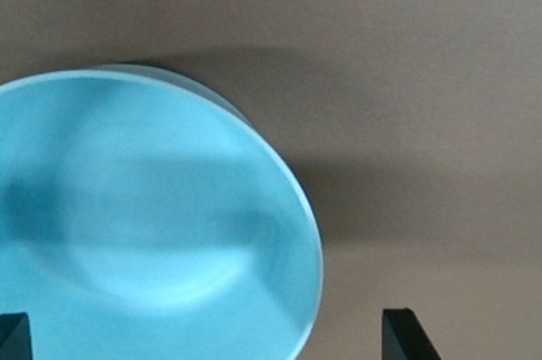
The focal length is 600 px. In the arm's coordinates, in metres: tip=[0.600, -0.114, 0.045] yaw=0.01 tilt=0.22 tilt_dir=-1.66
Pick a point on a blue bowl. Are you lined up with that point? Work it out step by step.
Blue bowl: at (97, 253)
Spot straight below the gripper: (217, 234)
Offset right in the image ≈ -0.042 m
Offset up in the image ≈ -0.008 m
Image right, in the arm's axes = (cos(yaw), sin(yaw)) = (cos(0.01), sin(0.01)) = (1.000, 0.010)
Image up, in the arm's axes = (-sin(yaw), cos(yaw)) = (-0.010, 1.000)
Move = offset right × image right + offset up × image up = -0.042 × (1.000, 0.010) + (-0.008) × (-0.010, 1.000) = (-0.042, -0.008) m
Goal = tip + move = (0.600, -0.114) + (-0.042, -0.008) = (0.558, -0.122) m
Length of the move = √((-0.042)² + (-0.008)²) = 0.043 m
Lined up (within 0.02 m)? 0.043 ≥ 0.02, so no
